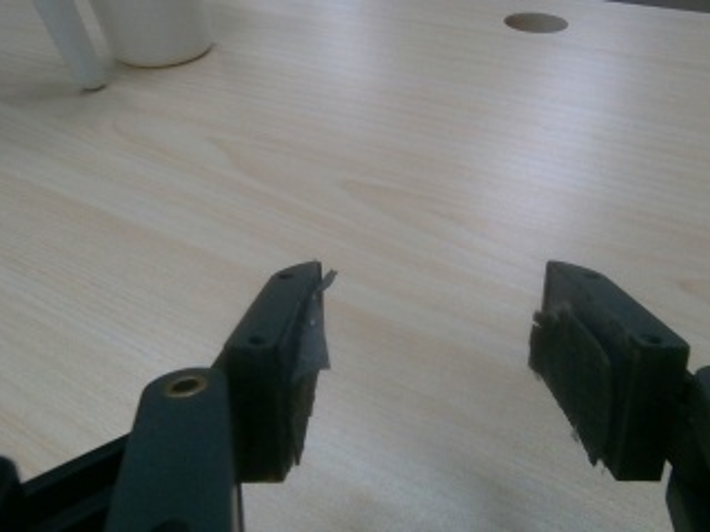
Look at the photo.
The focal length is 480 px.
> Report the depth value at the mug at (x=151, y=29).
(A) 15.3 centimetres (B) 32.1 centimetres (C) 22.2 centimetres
(B) 32.1 centimetres
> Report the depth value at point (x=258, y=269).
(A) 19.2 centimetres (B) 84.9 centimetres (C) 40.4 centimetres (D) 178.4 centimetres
(A) 19.2 centimetres
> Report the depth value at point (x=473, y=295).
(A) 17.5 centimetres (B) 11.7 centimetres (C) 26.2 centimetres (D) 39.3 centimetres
(A) 17.5 centimetres
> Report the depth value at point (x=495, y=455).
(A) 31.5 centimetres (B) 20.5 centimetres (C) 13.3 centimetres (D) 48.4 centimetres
(C) 13.3 centimetres
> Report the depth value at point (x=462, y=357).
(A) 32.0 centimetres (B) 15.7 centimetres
(B) 15.7 centimetres
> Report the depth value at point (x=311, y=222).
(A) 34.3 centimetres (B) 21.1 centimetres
(B) 21.1 centimetres
